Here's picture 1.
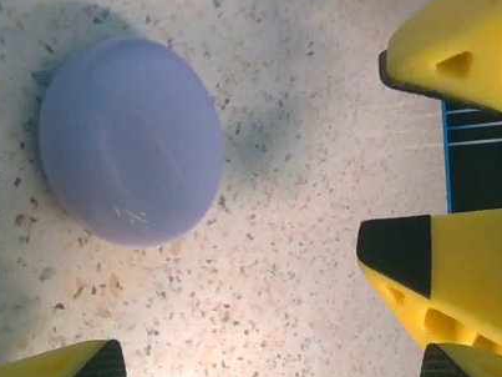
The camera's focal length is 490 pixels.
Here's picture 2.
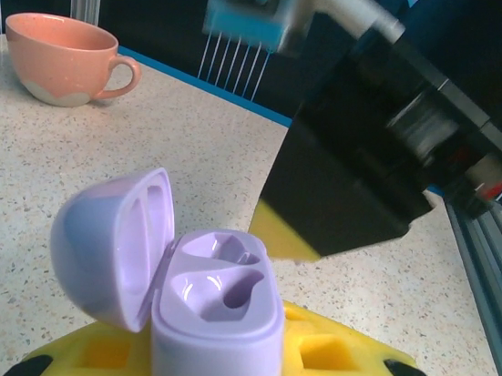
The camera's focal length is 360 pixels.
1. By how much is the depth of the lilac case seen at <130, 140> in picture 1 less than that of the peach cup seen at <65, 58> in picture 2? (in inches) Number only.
10.2
